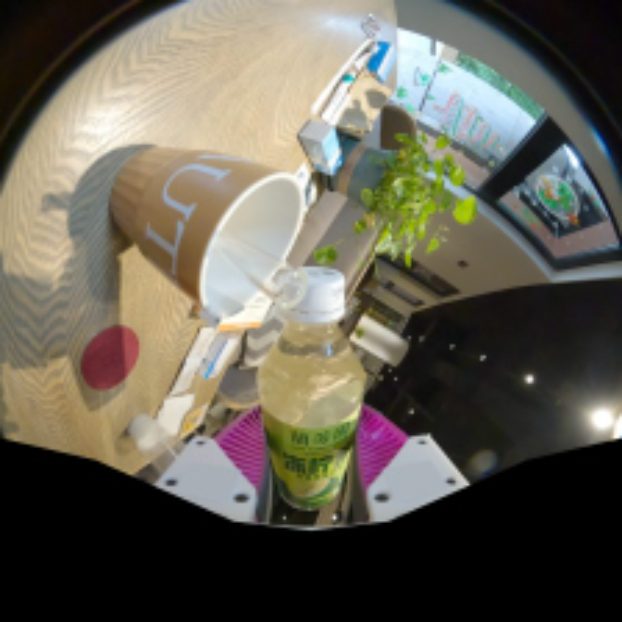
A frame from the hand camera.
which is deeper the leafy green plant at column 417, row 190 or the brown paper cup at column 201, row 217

As for the leafy green plant at column 417, row 190 and the brown paper cup at column 201, row 217, the farther away is the leafy green plant.

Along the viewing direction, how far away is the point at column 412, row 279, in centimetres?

Seen from the camera, the point at column 412, row 279 lies at a depth of 441.9 cm.

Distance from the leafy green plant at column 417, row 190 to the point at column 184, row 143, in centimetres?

The distance separating the point at column 184, row 143 and the leafy green plant at column 417, row 190 is roughly 37.9 cm.

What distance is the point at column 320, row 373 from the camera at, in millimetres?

The point at column 320, row 373 appears at a camera distance of 97 mm.

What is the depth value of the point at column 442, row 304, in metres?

The distance from the camera to the point at column 442, row 304 is 4.496 m.

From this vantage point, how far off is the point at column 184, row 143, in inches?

The point at column 184, row 143 has a depth from the camera of 5.8 in.

